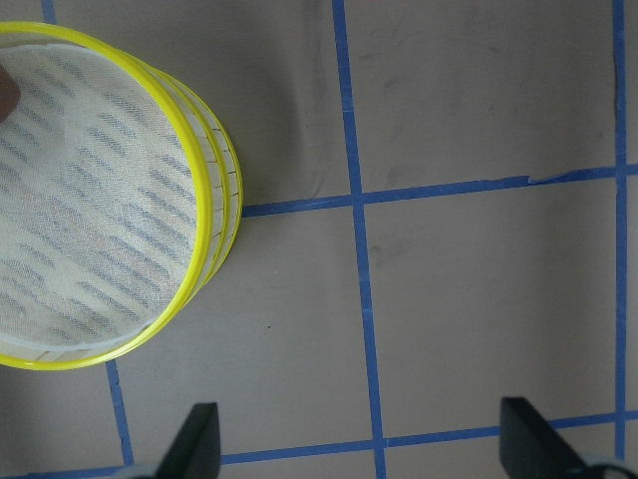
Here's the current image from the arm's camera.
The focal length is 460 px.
How far from the camera would you say the spot at column 41, row 48 is in m? Reply in plain English.
Answer: That's 0.298m.
Estimate the camera's range to the spot at column 564, row 283. [m] Reply in plain English.
Answer: Approximately 0.425m.
I'm checking: the spot at column 471, row 333 further than 0.9m from the camera? Answer yes or no.
Answer: no
The spot at column 155, row 379 is how far from the camera in m? Reply in plain English.
Answer: Roughly 0.435m.
Depth of the spot at column 555, row 181 from the viewer in m? Reply in plain English.
Answer: About 0.409m.
What is the distance between the spot at column 564, row 283 and the spot at column 474, row 414, measured point to point in m? Reply in plain English.
Answer: I'd say 0.151m.
Is the spot at column 581, row 366 in excess of 0.3m from the lens? Answer yes or no.
Answer: yes
